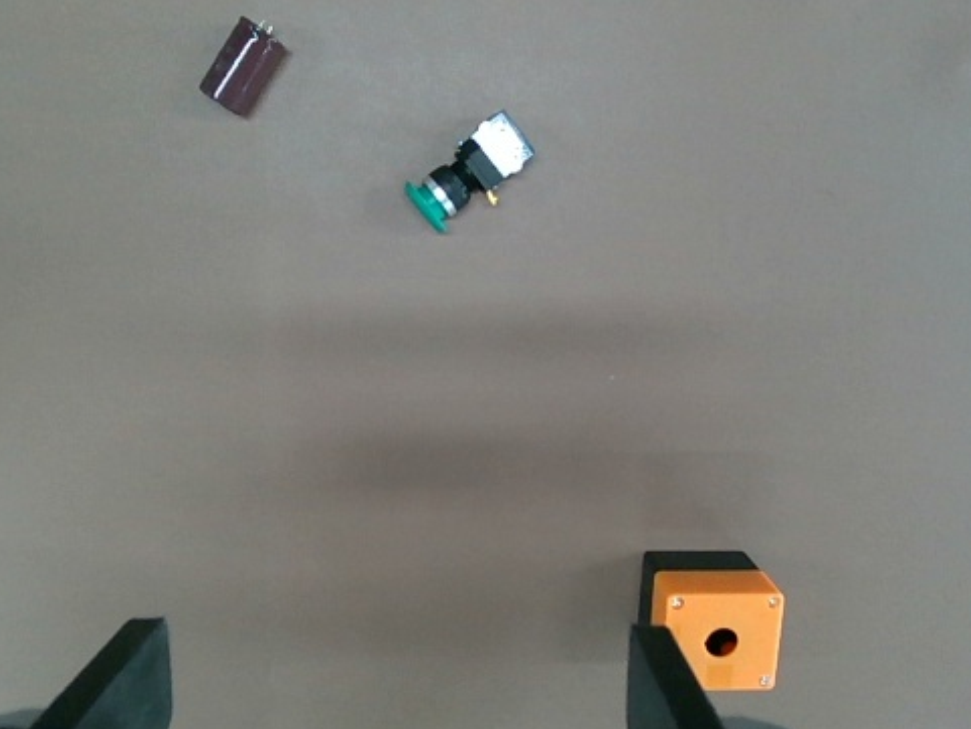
Question: Using column numbers that increase to the right, is the column of the green-capped button at pixel (465,184) the bigger number compared with the dark purple block at pixel (245,65)?
Answer: yes

Question: To place a cup beside the dark purple block at pixel (245,65) on the side away from the green-capped button at pixel (465,184), should it go left or right of the dark purple block at pixel (245,65) in the image?
Answer: left

